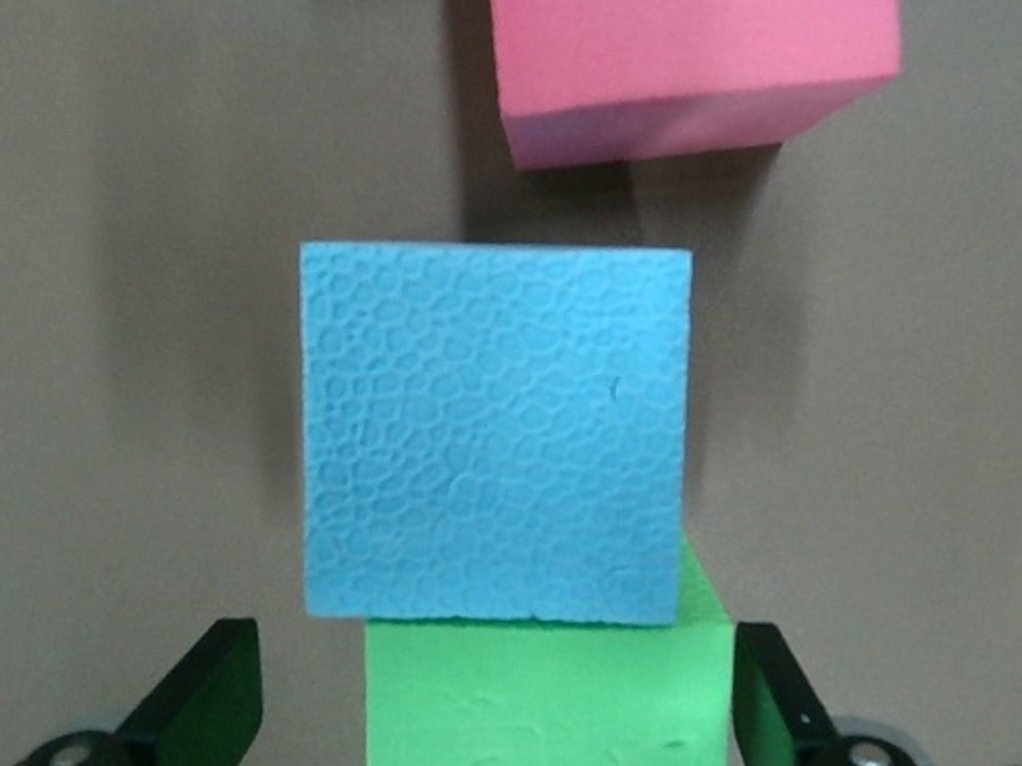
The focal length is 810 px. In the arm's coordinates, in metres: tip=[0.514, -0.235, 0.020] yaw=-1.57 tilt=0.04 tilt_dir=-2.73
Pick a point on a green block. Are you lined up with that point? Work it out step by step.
Green block: at (521, 737)
Spot straight below the gripper: (497, 667)
Error right in the image ≈ 0.005 m
Error up in the image ≈ 0.005 m, after correcting for the viewing angle (in raw pixels, the point is below the landing spot)
Image right, in the arm's axes = (cos(yaw), sin(yaw)) = (cos(-1.57), sin(-1.57)) = (0.001, -1.000)
Image up, in the arm's axes = (-sin(yaw), cos(yaw)) = (1.000, 0.001)
Move = error right · image right + error up · image up = 0.005 · (0.001, -1.000) + 0.005 · (1.000, 0.001) = (0.005, -0.005) m
Goal = tip + move = (0.514, -0.235) + (0.005, -0.005) = (0.519, -0.240) m
Length of the move = √(0.005² + (-0.005)²) = 0.007 m
Lined up (within 0.02 m)? 0.007 < 0.02, so yes
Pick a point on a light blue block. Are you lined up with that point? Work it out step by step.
Light blue block: at (496, 386)
Spot straight below the gripper: (497, 667)
Error right in the image ≈ 0.003 m
Error up in the image ≈ 0.064 m
Image right, in the arm's axes = (cos(yaw), sin(yaw)) = (cos(-1.57), sin(-1.57)) = (0.001, -1.000)
Image up, in the arm's axes = (-sin(yaw), cos(yaw)) = (1.000, 0.001)
Move = error right · image right + error up · image up = 0.003 · (0.001, -1.000) + 0.064 · (1.000, 0.001) = (0.064, -0.003) m
Goal = tip + move = (0.514, -0.235) + (0.064, -0.003) = (0.578, -0.238) m
Length of the move = √(0.064² + (-0.003)²) = 0.064 m
Lined up (within 0.02 m)? 0.064 ≥ 0.02, so no
